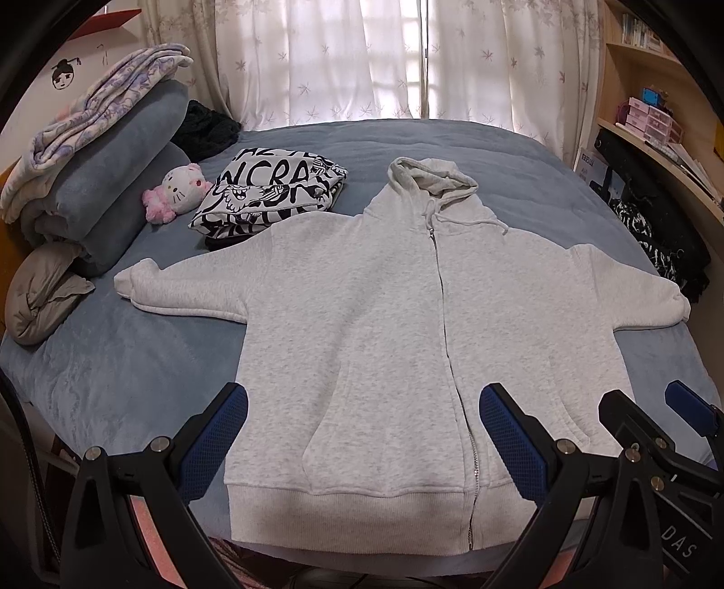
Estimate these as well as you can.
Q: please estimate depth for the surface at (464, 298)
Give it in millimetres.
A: 401 mm
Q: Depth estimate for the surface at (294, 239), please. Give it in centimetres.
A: 49.8 cm
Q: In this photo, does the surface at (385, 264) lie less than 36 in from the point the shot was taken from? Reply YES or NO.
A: YES
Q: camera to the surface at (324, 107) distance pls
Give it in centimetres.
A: 116.8 cm
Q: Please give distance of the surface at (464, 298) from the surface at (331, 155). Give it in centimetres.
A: 69.2 cm
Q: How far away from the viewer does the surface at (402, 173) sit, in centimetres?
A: 57.4 cm
